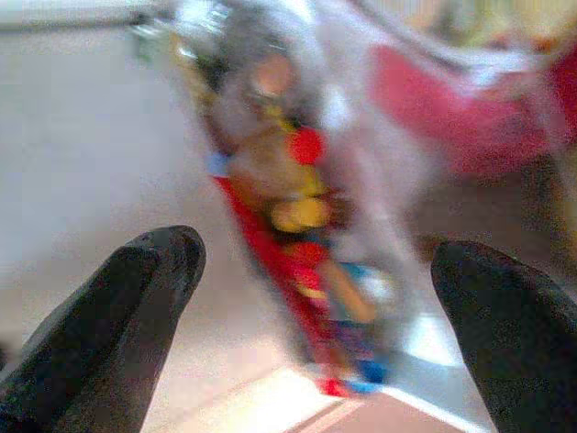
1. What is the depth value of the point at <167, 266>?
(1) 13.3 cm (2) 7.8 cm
2
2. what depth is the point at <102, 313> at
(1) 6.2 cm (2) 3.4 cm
1
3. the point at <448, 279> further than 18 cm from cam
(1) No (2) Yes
1
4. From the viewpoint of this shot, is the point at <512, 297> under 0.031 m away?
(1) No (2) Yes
1
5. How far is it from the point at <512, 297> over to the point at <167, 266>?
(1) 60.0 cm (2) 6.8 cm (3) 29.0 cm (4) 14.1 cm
2
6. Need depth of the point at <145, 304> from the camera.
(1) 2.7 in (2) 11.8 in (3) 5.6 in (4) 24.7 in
1
